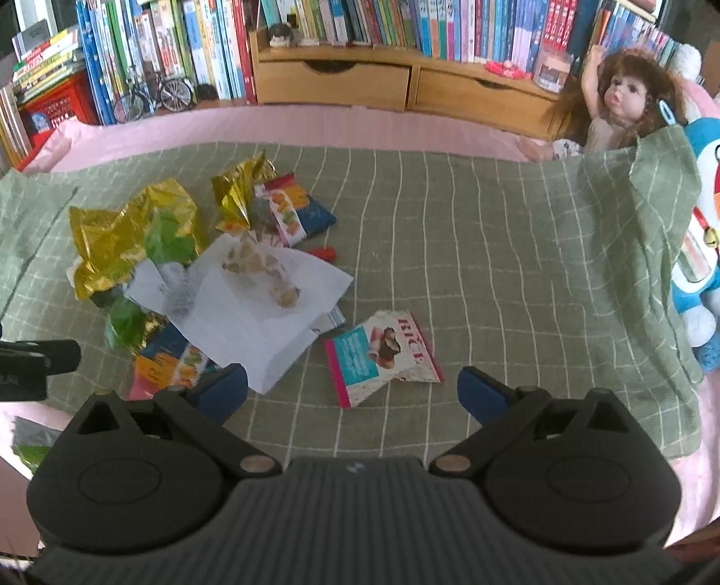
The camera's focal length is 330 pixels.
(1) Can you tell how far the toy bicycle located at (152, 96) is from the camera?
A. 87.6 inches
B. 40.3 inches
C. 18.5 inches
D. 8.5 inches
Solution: C
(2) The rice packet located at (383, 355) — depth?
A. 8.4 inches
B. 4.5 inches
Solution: A
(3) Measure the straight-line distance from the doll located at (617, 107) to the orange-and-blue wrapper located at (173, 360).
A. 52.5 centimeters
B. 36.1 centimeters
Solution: A
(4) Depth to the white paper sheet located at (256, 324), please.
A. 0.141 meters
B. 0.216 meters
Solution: B
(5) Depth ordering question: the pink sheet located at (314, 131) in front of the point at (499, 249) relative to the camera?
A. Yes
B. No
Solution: B
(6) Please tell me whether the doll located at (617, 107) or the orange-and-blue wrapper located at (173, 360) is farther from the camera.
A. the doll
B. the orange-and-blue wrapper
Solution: A
